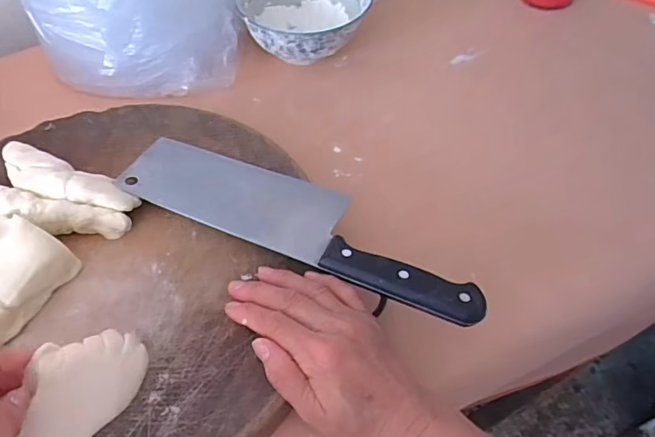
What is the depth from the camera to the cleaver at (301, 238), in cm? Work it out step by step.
Opposite edges: (137, 156), (483, 294)
Physical span across the view ≈ 28.7 cm
Span in pixels = √((483 - 137)² + (294 - 156)²) = 373 px
Focal length ≈ 490 px
Distance from the camera = focal length × physical span / span in pixels = 490 × 28.7 / 373 = 37.7 cm
